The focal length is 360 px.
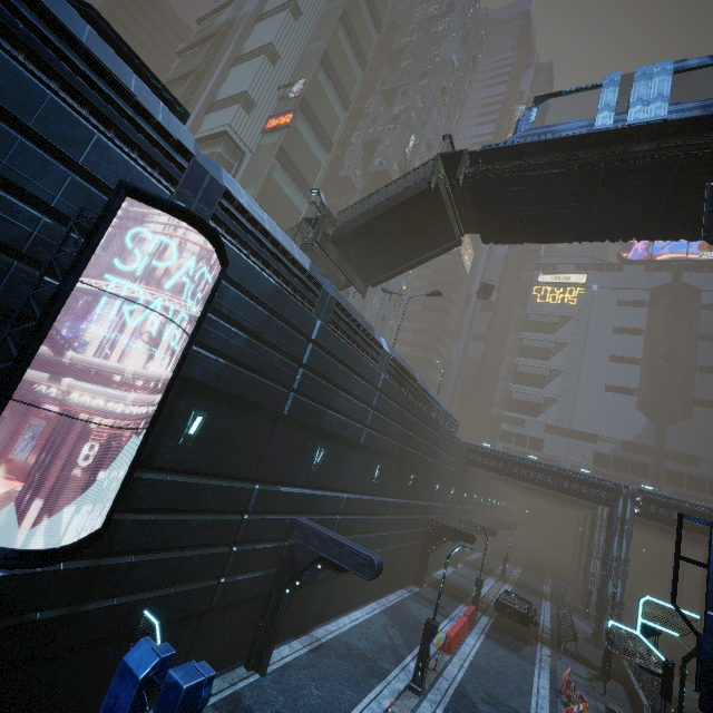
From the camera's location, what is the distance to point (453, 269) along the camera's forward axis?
71062mm

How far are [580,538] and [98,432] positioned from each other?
64.2 m

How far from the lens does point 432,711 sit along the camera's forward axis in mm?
13109

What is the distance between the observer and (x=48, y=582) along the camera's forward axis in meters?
6.97

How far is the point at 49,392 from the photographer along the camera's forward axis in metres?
6.73

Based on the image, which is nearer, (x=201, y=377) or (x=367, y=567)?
(x=201, y=377)

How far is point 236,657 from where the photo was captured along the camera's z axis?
12102 mm

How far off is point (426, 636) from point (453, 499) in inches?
865

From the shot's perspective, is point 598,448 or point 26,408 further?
point 598,448

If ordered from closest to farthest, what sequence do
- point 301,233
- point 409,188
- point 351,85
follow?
1. point 409,188
2. point 301,233
3. point 351,85

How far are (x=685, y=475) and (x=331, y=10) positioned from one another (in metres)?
80.5

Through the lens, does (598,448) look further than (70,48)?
Yes

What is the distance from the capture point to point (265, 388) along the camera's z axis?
11148mm

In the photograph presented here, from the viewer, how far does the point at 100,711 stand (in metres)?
3.67

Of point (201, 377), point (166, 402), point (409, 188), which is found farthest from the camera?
point (409, 188)

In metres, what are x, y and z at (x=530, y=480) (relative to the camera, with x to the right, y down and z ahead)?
(15.73, 11.20, 32.16)

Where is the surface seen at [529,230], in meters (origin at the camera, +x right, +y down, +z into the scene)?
(8.27, -6.04, 17.02)

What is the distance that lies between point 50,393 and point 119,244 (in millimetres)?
3162

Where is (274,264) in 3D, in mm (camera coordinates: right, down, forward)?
(-2600, -2919, 11320)

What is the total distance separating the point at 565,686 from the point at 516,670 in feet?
7.49

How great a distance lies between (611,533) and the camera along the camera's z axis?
28266 millimetres

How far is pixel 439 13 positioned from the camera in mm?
58062

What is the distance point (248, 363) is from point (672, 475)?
246 feet
